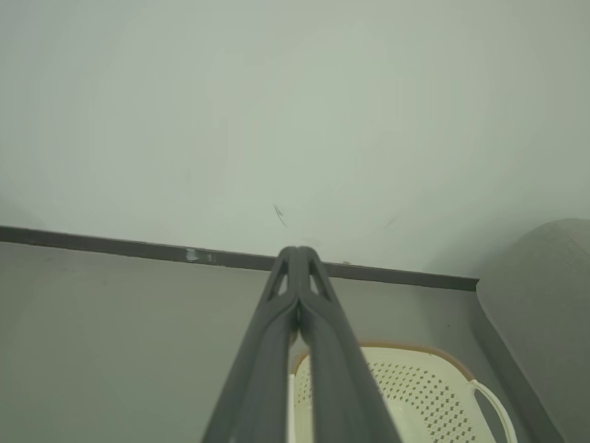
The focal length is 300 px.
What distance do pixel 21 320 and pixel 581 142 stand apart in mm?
1125

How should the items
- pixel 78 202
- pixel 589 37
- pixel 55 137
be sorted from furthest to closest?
pixel 78 202 > pixel 55 137 > pixel 589 37

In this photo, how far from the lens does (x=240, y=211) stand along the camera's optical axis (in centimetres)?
65.9

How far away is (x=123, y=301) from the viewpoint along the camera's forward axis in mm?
623

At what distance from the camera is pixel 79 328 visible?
56.2 centimetres

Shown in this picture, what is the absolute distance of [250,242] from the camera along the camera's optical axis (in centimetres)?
71.3

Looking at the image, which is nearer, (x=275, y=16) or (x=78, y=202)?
(x=275, y=16)

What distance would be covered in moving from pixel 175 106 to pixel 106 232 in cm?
35.6

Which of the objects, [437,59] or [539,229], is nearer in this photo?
[437,59]

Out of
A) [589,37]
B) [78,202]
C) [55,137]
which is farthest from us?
[78,202]

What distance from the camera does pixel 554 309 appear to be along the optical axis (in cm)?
46.1

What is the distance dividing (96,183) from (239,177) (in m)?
0.296

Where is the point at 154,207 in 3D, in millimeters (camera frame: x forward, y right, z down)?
(652, -301, -29)

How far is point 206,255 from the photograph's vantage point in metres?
0.727

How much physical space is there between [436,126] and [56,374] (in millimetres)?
783

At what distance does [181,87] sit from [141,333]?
1.496ft

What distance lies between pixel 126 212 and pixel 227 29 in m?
0.431

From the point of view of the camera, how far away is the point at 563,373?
16.86 inches

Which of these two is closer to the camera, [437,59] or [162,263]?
[437,59]

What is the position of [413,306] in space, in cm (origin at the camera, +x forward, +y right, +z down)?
(73.1, 29.1, 20.8)

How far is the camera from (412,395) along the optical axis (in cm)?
50.8

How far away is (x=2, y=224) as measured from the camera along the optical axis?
67.3cm

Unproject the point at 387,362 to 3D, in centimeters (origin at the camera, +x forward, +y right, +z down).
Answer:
(47.8, 14.8, 22.4)
